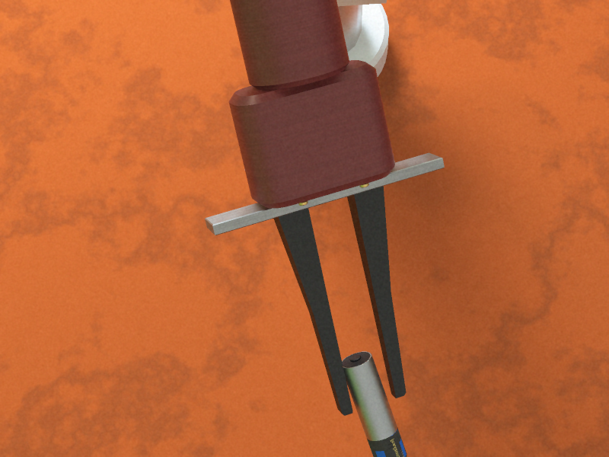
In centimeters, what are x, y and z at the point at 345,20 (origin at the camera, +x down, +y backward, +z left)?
(-16.6, -100.9, -3.2)

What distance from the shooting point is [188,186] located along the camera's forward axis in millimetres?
1048

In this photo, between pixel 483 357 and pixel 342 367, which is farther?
pixel 483 357

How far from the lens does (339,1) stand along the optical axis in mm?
961

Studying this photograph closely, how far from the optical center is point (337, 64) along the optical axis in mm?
632

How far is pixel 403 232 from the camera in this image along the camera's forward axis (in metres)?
1.028

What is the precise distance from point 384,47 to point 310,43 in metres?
0.448

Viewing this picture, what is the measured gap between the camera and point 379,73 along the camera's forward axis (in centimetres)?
108.2

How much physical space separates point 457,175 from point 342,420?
0.229m

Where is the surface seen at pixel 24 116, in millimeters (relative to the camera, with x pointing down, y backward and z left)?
(-95, -1076, 238)

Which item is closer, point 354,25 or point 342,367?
point 342,367

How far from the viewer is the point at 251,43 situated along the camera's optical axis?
0.628m

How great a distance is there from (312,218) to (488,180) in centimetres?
15.0

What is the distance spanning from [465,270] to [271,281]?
6.14 inches

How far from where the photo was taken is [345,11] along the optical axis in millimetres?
997

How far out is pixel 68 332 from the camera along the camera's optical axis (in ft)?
3.274
